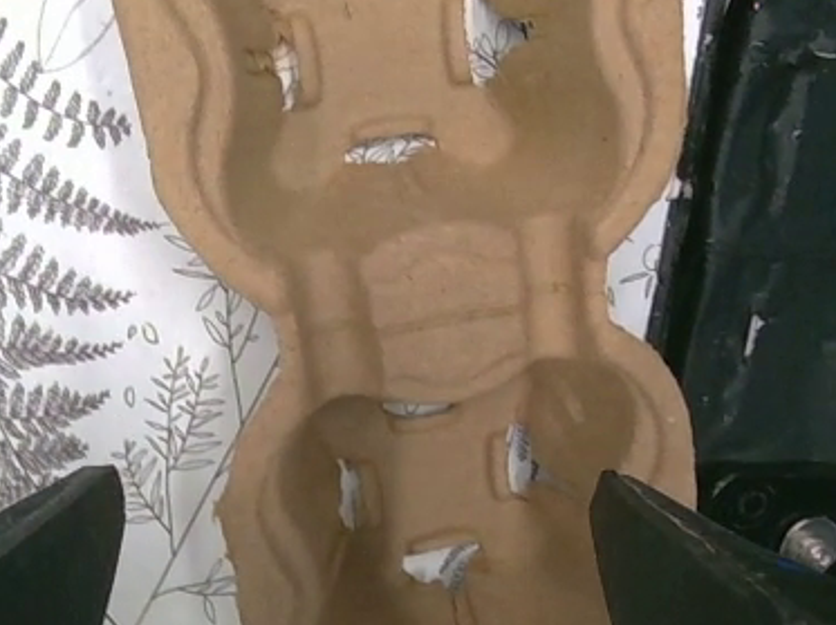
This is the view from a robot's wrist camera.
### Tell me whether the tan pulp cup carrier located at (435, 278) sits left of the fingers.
No

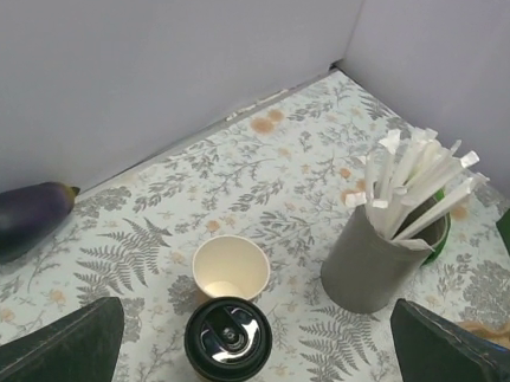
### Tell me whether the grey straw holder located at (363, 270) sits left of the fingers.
No

